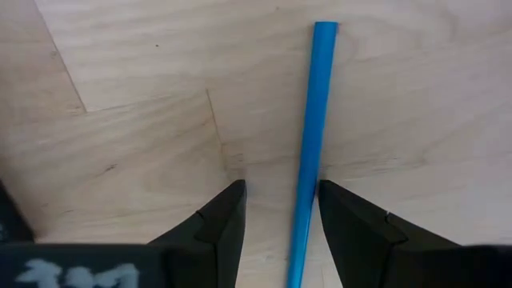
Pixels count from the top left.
1. how far left right up down to get on the blue pencil near [313, 144]
Translate 1.1 cm to the right and 2.2 cm up.
